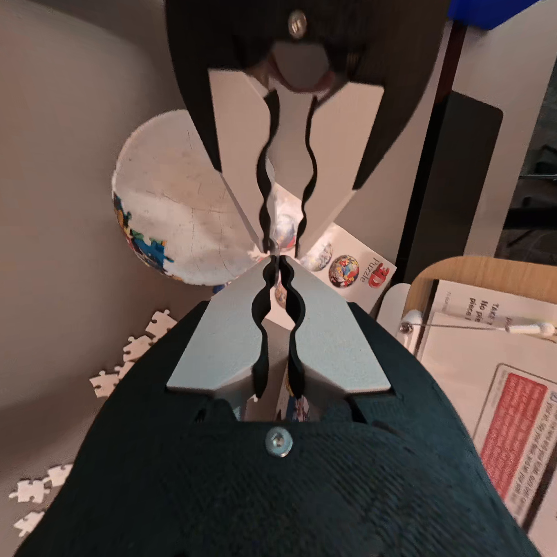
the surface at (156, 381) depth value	7 centimetres
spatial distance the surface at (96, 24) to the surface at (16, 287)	26 centimetres
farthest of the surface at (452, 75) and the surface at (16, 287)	The surface at (452, 75)
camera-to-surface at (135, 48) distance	22 centimetres
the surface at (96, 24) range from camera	21 centimetres
